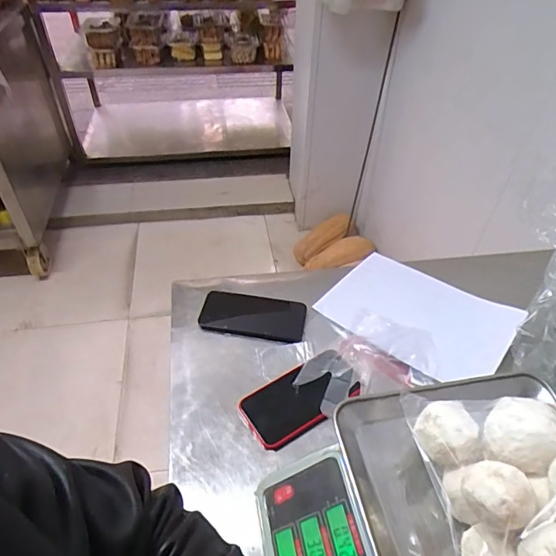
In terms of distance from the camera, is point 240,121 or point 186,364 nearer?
point 186,364

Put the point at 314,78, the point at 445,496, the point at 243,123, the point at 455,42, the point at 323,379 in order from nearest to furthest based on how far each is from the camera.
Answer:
the point at 445,496 < the point at 323,379 < the point at 455,42 < the point at 314,78 < the point at 243,123

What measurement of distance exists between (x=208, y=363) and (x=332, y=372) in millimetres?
175

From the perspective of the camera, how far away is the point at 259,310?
0.689 m

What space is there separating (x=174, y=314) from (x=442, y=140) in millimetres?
1397

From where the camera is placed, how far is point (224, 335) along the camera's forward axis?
66.1cm

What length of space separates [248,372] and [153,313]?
3.759 feet

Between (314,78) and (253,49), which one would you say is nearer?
(314,78)

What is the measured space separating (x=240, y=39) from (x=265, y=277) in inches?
78.25

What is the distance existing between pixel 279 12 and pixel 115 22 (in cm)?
79.5

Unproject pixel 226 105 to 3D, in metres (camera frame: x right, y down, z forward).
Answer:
(-0.309, -1.034, 2.654)

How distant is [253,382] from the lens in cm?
59.8

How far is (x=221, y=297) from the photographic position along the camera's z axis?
0.699 metres

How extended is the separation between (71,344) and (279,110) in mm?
1828

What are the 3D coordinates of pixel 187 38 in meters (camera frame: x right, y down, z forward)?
(-0.455, -1.208, 2.230)

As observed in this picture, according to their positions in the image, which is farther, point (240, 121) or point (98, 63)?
point (240, 121)

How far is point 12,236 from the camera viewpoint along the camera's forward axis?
1.646 m

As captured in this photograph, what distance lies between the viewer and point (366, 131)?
1.791 meters

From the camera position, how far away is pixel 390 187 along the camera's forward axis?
1.885 metres

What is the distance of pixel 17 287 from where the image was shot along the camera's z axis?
1.769m

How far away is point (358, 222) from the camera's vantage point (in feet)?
6.314

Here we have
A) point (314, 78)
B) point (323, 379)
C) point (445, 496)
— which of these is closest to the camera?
point (445, 496)

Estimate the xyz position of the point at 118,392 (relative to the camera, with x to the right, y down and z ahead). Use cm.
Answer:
(-52.4, 37.6, 145.7)
